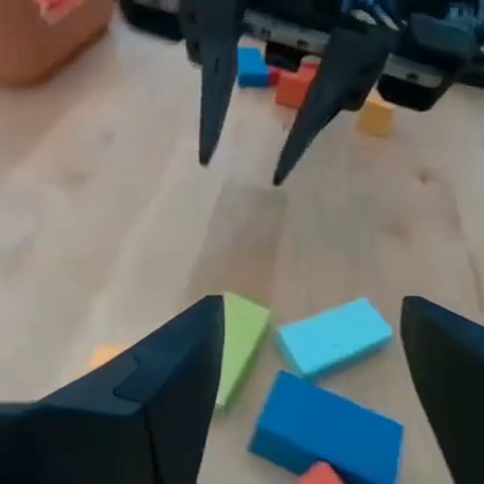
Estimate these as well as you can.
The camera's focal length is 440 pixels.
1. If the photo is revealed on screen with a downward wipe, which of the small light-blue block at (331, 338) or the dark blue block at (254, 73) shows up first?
the dark blue block
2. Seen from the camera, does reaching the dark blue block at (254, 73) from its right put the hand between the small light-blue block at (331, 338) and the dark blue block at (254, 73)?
yes
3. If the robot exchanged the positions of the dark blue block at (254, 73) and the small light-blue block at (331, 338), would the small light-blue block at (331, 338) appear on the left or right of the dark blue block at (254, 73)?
left
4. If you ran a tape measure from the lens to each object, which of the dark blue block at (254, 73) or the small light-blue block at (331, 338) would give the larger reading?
the dark blue block
